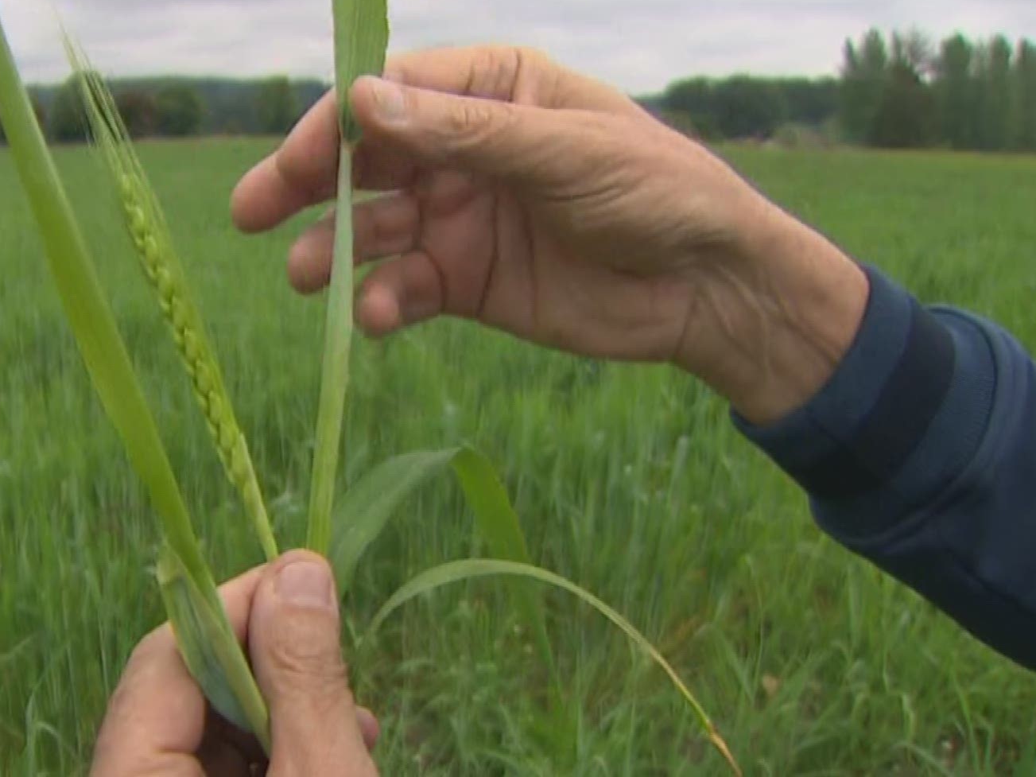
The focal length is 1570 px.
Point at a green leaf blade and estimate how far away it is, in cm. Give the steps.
Pixel: (556, 581)
Edges: (428, 569), (739, 768)
Size in pixels = √((739 - 428)² + (768 - 569)²) = 369 px
Real size ≈ 12.0 cm
Distance = focal length · real size / size in pixels = 1570 · 12.0 / 369 = 51.1 cm
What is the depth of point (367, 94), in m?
0.533
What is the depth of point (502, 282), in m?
0.747
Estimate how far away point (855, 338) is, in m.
0.683
